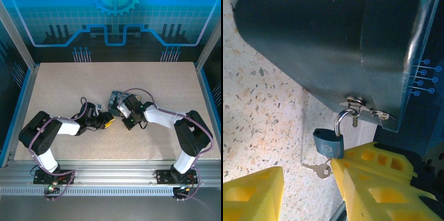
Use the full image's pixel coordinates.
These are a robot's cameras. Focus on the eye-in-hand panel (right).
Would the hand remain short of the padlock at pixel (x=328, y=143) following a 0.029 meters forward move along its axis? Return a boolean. True
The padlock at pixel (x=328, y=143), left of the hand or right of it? Right
